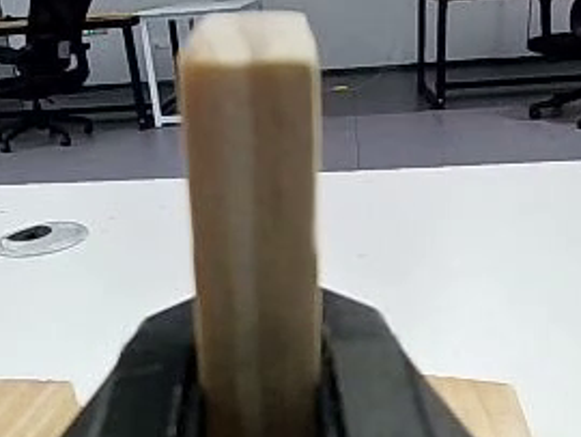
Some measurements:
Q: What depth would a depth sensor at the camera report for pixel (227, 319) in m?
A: 0.068 m
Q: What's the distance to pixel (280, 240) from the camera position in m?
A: 0.066 m
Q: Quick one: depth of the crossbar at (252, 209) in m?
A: 0.066 m
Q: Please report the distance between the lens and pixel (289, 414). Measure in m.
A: 0.070 m
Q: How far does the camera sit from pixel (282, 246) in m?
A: 0.067 m
